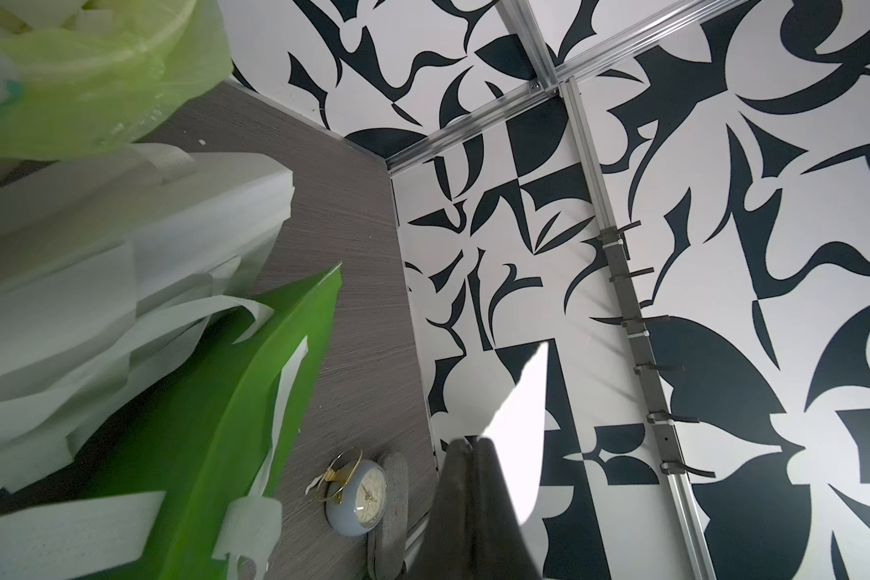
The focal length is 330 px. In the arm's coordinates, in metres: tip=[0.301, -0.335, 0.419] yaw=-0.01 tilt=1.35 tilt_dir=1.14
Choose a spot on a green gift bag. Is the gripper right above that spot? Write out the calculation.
Green gift bag: pixel (192, 450)
Spot straight below the gripper: (161, 490)
Gap right in the picture ≈ 0.010 m
Gap up in the picture ≈ 0.019 m
Picture right, in the arm's axes = (cos(yaw), sin(yaw)) = (cos(-0.01), sin(-0.01)) = (1.000, -0.010)
Picture up, in the arm's axes = (-sin(yaw), cos(yaw)) = (0.010, 1.000)
Move = gap right × picture right + gap up × picture up = 0.010 × (1.000, -0.010) + 0.019 × (0.010, 1.000) = (0.010, 0.019) m
Goal = tip + move = (0.301, -0.335) + (0.010, 0.019) = (0.311, -0.316) m
Length of the move = √(0.010² + 0.019²) = 0.021 m
Lined up (within 0.02 m)? 0.021 ≥ 0.02, so no
